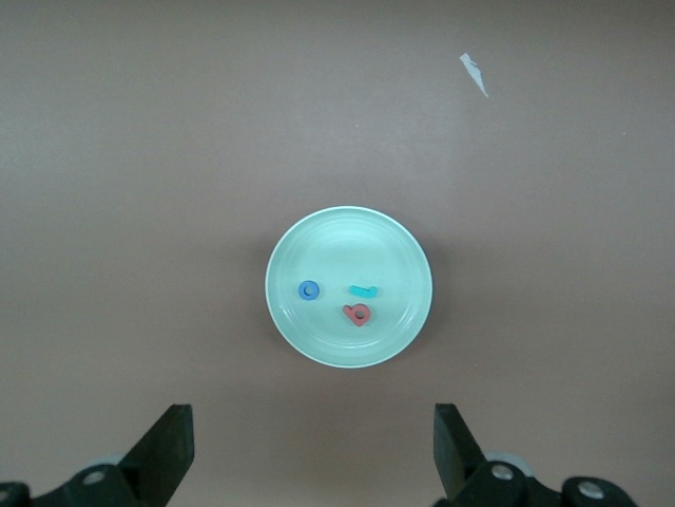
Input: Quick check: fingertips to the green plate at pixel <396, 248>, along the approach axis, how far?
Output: 0.332 m
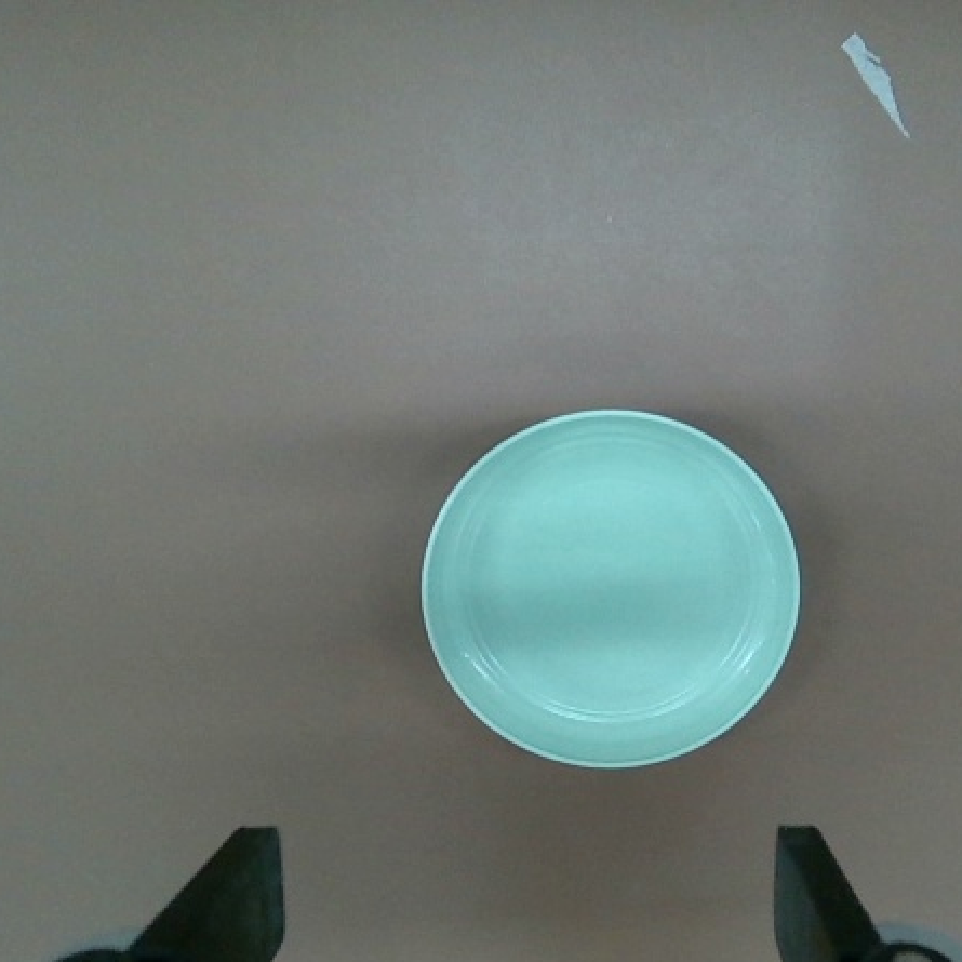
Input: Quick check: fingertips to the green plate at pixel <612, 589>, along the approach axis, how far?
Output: 0.298 m
